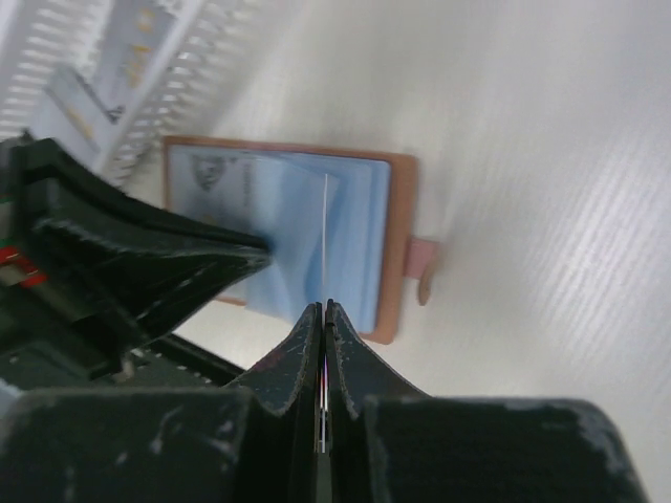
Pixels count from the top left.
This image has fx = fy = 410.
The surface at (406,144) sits 206 millimeters from the camera.
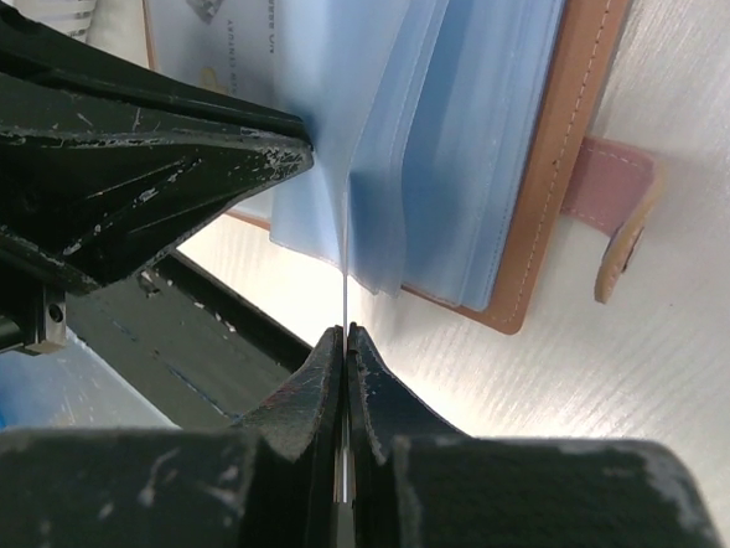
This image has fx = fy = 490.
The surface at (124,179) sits 133 millimeters from the camera.
